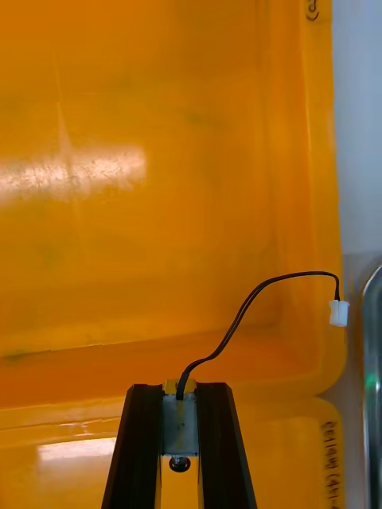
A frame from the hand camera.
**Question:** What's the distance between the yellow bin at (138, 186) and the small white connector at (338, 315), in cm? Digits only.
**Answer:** 16.2

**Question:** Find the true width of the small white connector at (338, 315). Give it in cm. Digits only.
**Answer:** 1.0

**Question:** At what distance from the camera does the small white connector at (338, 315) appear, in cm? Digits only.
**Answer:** 18.6

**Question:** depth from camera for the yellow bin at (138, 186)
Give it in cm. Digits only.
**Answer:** 23.8

